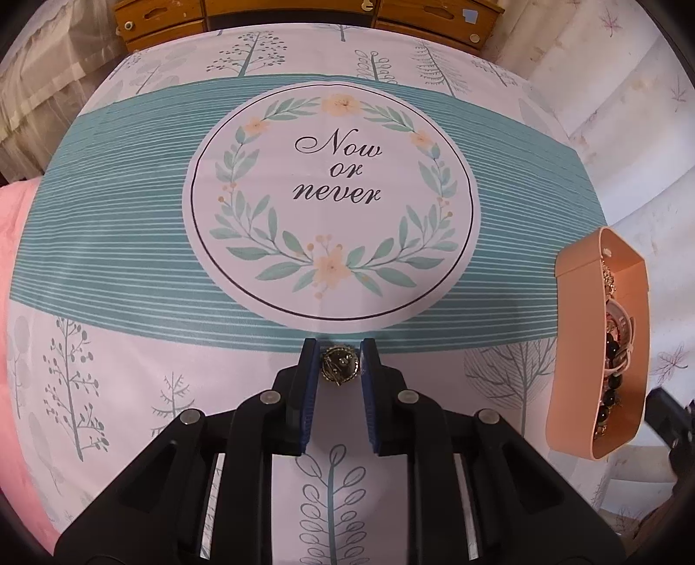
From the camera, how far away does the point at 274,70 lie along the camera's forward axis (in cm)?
19.1

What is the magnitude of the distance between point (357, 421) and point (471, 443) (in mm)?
73

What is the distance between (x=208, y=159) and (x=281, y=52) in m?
0.162

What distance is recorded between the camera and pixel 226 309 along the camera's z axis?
5.13 inches

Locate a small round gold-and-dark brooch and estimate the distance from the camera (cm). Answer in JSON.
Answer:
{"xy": [339, 365], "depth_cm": 12.6}

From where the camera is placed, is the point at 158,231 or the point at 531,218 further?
the point at 531,218

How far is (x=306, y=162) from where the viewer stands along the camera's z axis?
0.162 meters

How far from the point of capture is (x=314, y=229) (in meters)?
0.148

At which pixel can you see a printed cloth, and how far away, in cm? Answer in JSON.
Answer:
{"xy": [130, 244], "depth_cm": 13.3}

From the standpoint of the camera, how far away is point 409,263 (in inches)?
5.88

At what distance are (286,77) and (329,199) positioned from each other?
5.62 inches

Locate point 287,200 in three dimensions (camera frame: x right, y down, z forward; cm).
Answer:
(-3.2, -4.3, 15.2)

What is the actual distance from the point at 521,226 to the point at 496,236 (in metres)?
0.033

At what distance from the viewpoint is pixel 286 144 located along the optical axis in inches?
6.47

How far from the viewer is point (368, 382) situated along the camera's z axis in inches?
3.65

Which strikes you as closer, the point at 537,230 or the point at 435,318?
the point at 435,318

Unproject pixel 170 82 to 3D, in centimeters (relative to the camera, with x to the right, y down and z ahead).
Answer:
(-17.7, -19.8, 18.0)

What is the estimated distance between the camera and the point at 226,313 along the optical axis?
13.0 cm

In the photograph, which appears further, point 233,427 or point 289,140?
point 289,140
